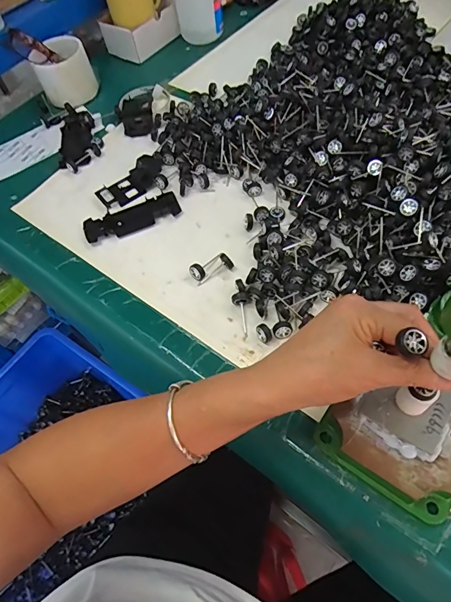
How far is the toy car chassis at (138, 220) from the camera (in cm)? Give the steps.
Opposite edges: (85, 236), (179, 203)
Real span: about 13.1 cm
Span in pixels = sqrt((179 - 85)^2 + (236 - 203)^2) = 100 px
Focal length: about 410 px
Distance = focal length * real span / span in pixels = 410 * 13.1 / 100 = 53.7 cm
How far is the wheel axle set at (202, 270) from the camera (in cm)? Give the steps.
Opposite edges: (190, 276), (230, 259)
Real span: about 5.0 cm
Span in pixels = sqrt((230 - 190)^2 + (276 - 259)^2) = 43 px
Distance = focal length * real span / span in pixels = 410 * 5.0 / 43 = 47.7 cm
